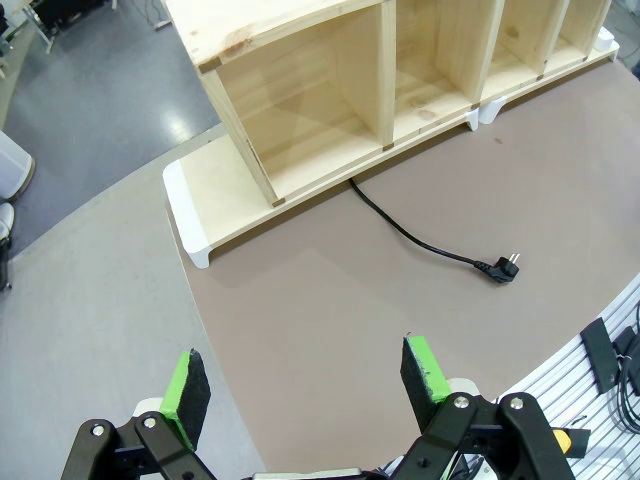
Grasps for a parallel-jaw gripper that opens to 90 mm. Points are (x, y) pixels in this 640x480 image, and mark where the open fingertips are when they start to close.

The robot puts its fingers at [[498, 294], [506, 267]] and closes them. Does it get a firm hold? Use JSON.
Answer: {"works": false, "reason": "off_balance"}

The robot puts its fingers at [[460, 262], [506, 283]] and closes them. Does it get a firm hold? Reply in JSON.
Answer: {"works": false, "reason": "too_narrow"}

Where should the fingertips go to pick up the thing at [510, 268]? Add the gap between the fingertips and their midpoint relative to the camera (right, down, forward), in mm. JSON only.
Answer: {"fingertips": [[457, 274], [486, 258]], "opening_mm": 55, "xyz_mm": [231, 32, 516]}

